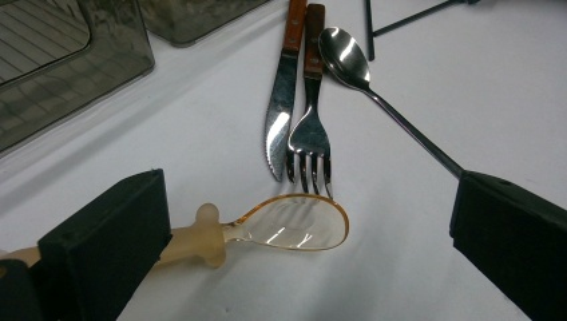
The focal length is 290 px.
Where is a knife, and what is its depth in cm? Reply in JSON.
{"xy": [280, 106], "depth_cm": 17.8}
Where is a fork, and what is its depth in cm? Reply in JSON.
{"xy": [308, 141], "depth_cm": 16.4}
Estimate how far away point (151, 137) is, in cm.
15.9
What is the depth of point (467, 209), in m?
0.078
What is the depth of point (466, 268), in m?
0.131
